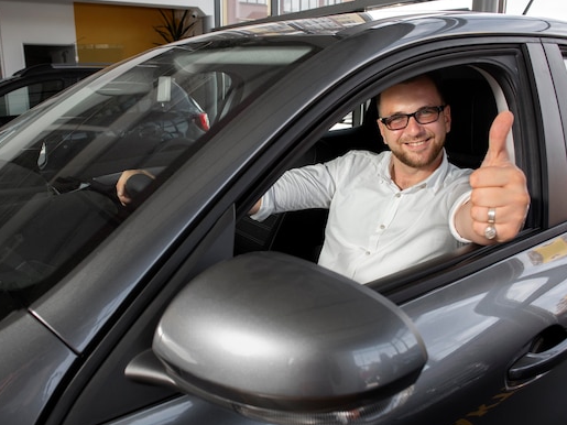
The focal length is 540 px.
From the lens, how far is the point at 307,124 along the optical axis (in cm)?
88

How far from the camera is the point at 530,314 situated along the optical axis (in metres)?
1.07

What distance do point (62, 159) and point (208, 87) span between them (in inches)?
14.0

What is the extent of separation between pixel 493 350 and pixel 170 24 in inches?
446

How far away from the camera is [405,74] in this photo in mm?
1020

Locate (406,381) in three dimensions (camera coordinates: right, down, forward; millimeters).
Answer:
(152, 209, 673)

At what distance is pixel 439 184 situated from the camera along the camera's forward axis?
1.48 metres

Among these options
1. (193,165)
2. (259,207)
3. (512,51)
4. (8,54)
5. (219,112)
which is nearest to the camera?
(193,165)

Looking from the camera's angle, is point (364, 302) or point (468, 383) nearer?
point (364, 302)

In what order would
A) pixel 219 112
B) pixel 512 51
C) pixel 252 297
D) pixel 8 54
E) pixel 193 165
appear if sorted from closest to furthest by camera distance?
1. pixel 252 297
2. pixel 193 165
3. pixel 219 112
4. pixel 512 51
5. pixel 8 54

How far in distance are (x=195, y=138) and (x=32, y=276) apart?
0.34m

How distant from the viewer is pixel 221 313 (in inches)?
26.4

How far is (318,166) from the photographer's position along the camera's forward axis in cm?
175

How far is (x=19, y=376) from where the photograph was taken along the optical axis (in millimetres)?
682

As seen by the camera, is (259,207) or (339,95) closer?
(339,95)

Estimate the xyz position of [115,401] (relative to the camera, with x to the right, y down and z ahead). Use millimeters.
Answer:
(-221, 248, 711)

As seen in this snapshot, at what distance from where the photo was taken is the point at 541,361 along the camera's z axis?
106 centimetres

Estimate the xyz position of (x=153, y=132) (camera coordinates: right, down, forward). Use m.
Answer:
(-0.27, -0.17, 1.14)

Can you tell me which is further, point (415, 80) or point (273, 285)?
point (415, 80)

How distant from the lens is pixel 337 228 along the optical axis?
5.17ft

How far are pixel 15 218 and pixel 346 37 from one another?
68 centimetres

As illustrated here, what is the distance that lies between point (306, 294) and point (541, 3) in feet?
15.3

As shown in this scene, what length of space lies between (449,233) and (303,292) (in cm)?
78
